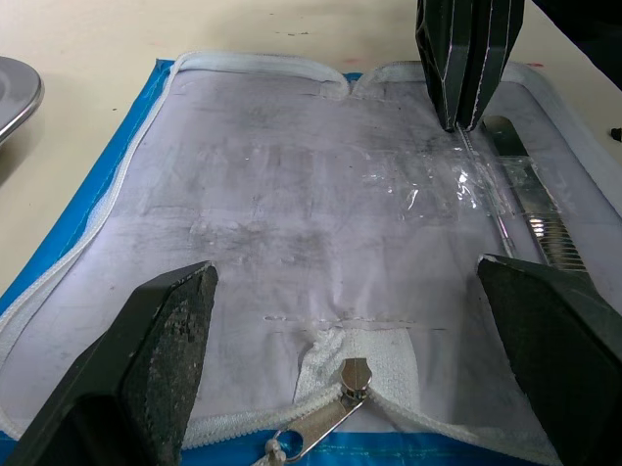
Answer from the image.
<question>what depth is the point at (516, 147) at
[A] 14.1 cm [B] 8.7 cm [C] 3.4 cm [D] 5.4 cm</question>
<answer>A</answer>
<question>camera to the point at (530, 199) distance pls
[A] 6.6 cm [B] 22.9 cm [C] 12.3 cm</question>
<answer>C</answer>
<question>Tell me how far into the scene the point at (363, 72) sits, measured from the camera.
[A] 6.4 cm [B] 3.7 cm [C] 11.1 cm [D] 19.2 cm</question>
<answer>D</answer>
